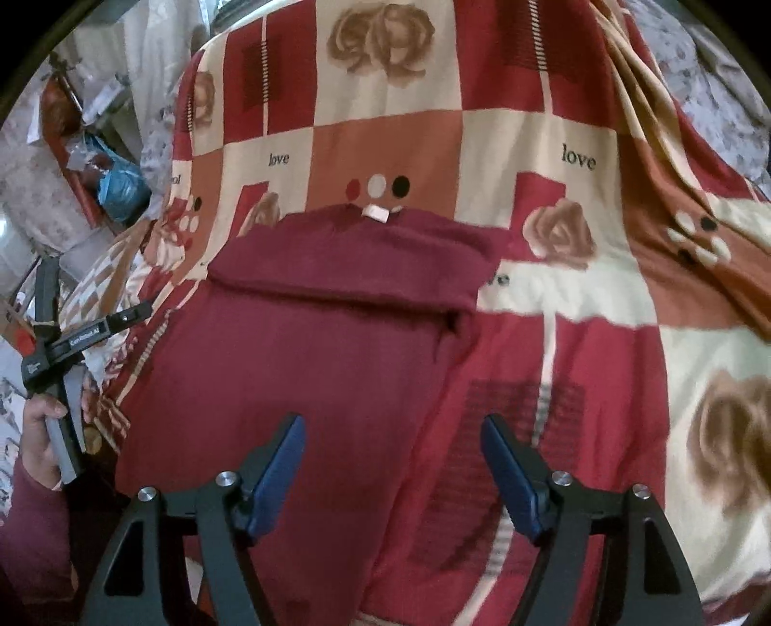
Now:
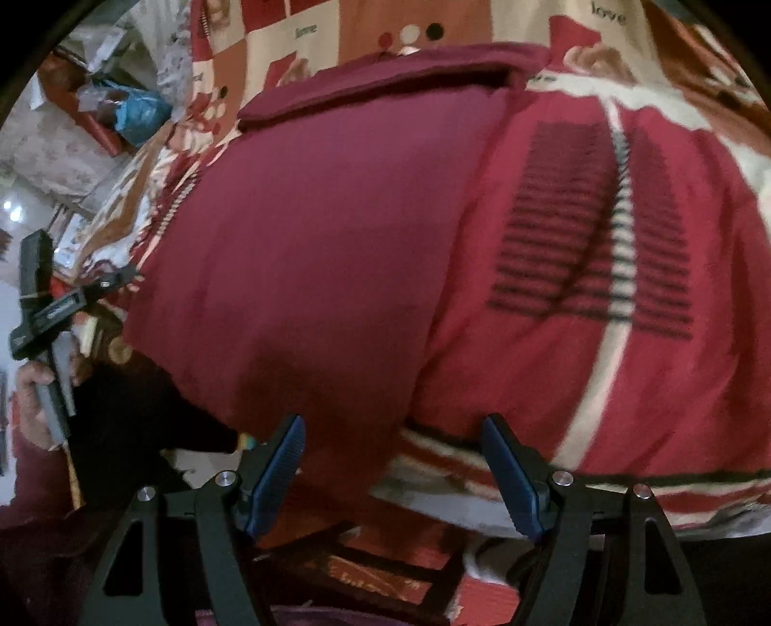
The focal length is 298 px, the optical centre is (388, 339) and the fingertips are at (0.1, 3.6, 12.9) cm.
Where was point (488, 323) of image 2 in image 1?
[405, 571]
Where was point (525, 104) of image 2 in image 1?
[470, 345]
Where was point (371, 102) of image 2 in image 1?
[330, 312]
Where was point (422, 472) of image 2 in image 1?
out of view
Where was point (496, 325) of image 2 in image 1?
[410, 572]
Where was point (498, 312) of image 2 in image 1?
[413, 563]
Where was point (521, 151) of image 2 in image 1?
[454, 419]
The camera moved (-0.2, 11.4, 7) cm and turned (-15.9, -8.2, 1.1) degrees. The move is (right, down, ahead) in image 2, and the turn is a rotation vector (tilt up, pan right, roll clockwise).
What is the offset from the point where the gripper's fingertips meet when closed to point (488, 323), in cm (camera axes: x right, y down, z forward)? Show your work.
In image 1: (405, 571)
Lens distortion: too large to triangulate
Depth by eye ~ 12.3 cm
Right of the camera ~ 4.3 cm
Down from the camera ~ -0.7 cm
Offset = (right, down, depth) - fingertips = (4.3, -0.7, 12.3) - (0.1, 3.6, 12.9) = (4.2, -4.3, -0.6) cm
Between the fingers? no
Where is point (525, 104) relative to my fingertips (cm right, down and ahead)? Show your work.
In image 1: (470, 345)
Lens distortion: too large to triangulate
Depth by eye ~ 15.4 cm
Right of the camera ~ 10.4 cm
Down from the camera ~ -17.9 cm
Offset = (right, down, depth) - fingertips = (10.4, -17.9, 15.4) - (0.1, 3.6, 12.9) = (10.3, -21.5, 2.5) cm
Between the fingers? no
